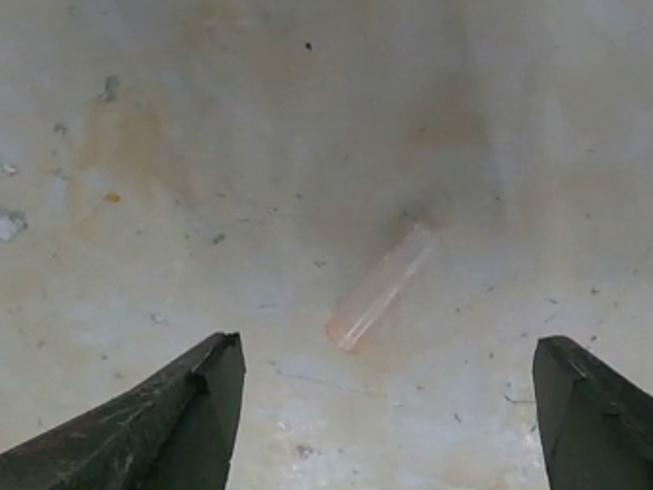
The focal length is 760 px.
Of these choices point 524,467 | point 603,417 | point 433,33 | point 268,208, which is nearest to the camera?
point 603,417

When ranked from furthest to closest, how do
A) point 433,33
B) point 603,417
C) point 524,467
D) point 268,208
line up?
point 524,467, point 268,208, point 433,33, point 603,417

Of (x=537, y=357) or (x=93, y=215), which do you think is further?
(x=93, y=215)

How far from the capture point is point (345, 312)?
0.174 m

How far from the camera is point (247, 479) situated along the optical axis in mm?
208

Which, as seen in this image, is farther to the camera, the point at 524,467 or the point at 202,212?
the point at 524,467

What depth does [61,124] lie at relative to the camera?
0.530 ft

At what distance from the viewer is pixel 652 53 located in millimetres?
133

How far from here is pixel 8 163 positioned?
16.8cm

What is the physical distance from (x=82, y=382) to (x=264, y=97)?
0.306 feet

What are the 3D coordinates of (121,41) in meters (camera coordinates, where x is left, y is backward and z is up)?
(0.039, -0.150, 0.039)

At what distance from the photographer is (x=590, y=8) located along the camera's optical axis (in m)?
0.131

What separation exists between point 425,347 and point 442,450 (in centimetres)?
3.3

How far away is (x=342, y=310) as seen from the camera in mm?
174

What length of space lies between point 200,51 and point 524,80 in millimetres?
62

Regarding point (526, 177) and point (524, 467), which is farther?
point (524, 467)

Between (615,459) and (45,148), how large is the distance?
5.04 inches

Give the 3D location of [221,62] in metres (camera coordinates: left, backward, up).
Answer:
(0.020, -0.149, 0.035)

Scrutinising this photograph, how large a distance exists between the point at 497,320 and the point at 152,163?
0.082 meters

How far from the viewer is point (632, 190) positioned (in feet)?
0.482

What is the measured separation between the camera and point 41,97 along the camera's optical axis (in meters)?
0.159

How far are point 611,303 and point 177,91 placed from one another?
101 millimetres

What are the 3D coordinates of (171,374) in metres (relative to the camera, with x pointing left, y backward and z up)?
(0.025, -0.128, -0.021)
